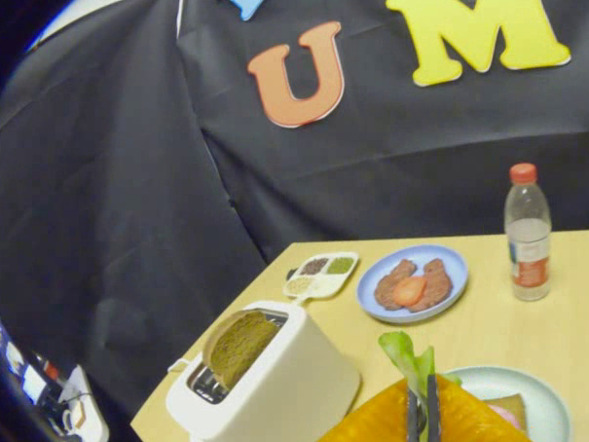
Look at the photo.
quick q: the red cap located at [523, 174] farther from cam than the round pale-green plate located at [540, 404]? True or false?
True.

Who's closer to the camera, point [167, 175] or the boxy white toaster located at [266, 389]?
boxy white toaster located at [266, 389]

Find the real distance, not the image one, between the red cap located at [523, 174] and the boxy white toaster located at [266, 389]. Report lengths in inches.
16.0

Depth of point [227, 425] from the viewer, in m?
0.229

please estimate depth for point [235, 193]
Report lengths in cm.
113.6

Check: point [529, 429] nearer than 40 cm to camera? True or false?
True.

